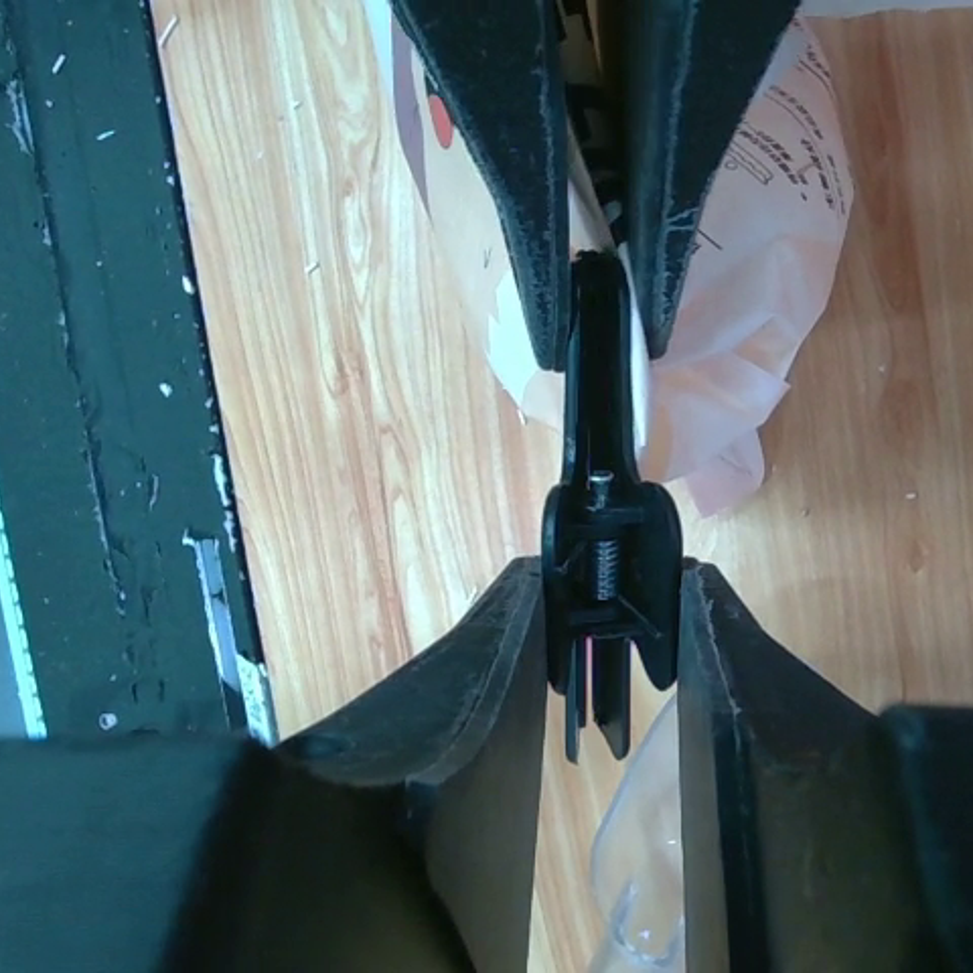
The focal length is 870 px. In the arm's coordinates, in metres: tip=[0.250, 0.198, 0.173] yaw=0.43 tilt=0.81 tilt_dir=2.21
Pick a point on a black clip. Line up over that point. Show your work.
Black clip: pixel (613, 526)
Going straight down, the gripper lands at: (572, 586)
Error right in the image ≈ 0.009 m
Error up in the image ≈ 0.012 m
Image right, in the arm's axes = (cos(yaw), sin(yaw)) = (cos(0.43), sin(0.43)) = (0.909, 0.417)
Image up, in the arm's axes = (-sin(yaw), cos(yaw)) = (-0.417, 0.909)
Move = error right × image right + error up × image up = 0.009 × (0.909, 0.417) + 0.012 × (-0.417, 0.909) = (0.003, 0.015) m
Goal = tip + move = (0.250, 0.198) + (0.003, 0.015) = (0.253, 0.213) m
Distance to move = √(0.003² + 0.015²) = 0.015 m
Already lined up (within 0.02 m)? 0.015 < 0.02, so yes
